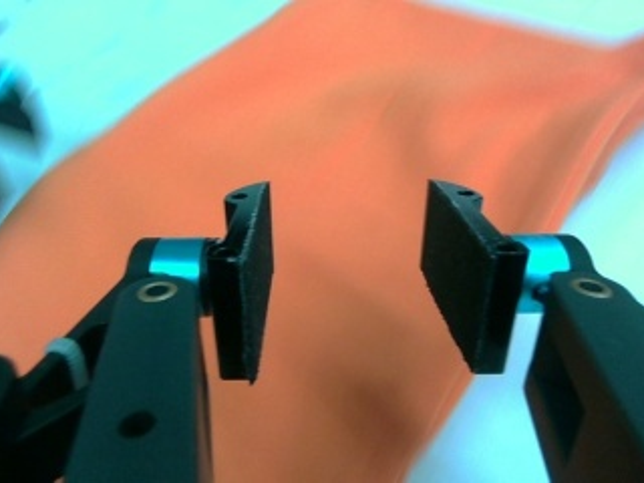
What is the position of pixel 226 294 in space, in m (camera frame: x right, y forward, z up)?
(-0.018, 0.080, -0.010)

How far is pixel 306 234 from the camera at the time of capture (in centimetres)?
18.2

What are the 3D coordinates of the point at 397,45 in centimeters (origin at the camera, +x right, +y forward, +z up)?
(4.2, 24.2, 10.9)

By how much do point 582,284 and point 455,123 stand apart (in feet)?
0.465

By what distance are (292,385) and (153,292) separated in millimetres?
85

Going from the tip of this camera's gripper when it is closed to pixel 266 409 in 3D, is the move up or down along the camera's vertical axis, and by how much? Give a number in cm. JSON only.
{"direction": "down", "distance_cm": 4.9}

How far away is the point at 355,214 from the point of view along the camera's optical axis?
0.184 m

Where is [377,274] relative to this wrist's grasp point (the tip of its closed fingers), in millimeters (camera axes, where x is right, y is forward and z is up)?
(14, 53, -6)

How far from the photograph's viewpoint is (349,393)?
14.3 cm

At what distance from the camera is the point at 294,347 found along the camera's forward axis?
0.155 meters

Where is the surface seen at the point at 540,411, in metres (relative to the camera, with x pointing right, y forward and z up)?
(0.037, 0.075, -0.029)

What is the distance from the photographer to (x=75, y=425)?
6.0 centimetres

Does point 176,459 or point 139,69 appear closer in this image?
point 176,459

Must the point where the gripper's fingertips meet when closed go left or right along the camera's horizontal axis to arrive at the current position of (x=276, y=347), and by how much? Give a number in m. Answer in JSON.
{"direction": "left", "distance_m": 0.023}

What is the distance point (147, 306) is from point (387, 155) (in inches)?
5.92

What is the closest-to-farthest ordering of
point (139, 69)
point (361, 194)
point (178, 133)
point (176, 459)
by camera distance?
1. point (176, 459)
2. point (361, 194)
3. point (178, 133)
4. point (139, 69)

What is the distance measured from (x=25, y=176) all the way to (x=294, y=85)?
150 mm

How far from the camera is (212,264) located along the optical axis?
79 mm

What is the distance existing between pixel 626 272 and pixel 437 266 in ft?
0.293

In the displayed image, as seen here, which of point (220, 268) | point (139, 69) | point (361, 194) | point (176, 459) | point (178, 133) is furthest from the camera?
point (139, 69)

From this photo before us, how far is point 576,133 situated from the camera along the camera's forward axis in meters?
0.185

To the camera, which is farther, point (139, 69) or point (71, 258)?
point (139, 69)

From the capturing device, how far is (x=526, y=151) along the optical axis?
0.609ft

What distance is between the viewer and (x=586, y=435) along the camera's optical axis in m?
0.060

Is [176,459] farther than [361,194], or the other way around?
[361,194]

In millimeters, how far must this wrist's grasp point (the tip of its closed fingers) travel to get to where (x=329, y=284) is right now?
56

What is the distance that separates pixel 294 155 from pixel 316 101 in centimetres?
3.8
